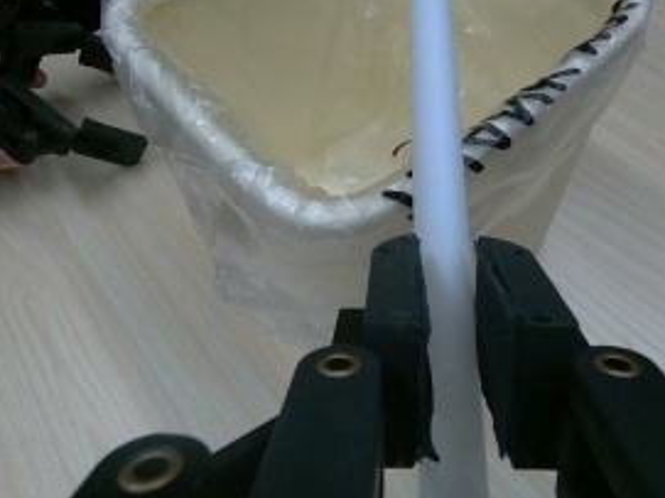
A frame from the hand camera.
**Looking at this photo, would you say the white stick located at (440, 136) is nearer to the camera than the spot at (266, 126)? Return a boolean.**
True

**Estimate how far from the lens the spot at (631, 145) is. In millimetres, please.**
319

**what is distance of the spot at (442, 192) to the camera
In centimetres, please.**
11.4

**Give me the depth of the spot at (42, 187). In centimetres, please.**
37.3

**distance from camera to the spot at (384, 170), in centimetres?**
33.1

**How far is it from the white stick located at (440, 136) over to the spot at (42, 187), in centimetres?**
32.8

